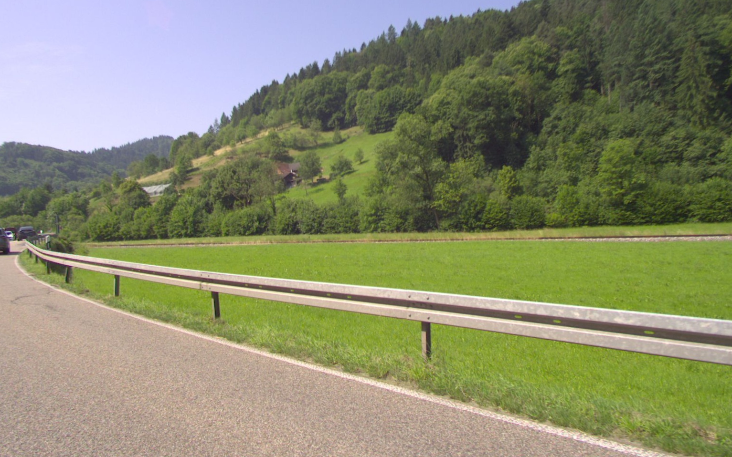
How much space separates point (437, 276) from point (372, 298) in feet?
23.5

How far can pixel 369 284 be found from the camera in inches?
1140

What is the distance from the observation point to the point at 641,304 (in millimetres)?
19769

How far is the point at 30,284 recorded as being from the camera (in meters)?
13.5

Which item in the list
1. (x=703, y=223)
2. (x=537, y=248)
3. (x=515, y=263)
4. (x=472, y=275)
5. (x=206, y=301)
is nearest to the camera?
(x=206, y=301)

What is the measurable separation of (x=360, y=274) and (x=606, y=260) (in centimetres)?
1615

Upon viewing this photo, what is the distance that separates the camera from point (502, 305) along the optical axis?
820 inches

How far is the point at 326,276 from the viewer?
33039mm

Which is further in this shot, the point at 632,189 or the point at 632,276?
the point at 632,189

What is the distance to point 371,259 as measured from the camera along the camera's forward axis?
42.2 metres

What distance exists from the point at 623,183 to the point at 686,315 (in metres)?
69.1

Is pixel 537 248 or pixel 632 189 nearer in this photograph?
pixel 537 248

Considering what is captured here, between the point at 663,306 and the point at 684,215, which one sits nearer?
the point at 663,306

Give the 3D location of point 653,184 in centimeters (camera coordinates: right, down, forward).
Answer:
(4549, -681, 7969)

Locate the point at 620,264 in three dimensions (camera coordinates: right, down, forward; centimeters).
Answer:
(1559, 211, 3081)

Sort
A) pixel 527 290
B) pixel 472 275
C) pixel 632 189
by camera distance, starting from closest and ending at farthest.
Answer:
pixel 527 290 < pixel 472 275 < pixel 632 189

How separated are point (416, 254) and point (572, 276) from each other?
18607 mm

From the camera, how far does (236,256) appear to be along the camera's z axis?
175 ft

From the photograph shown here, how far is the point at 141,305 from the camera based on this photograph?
2367 centimetres

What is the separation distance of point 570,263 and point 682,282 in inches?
341

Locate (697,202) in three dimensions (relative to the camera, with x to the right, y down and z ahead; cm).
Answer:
(4923, -389, 7532)

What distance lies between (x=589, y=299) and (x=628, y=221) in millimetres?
67069

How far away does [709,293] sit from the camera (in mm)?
20553
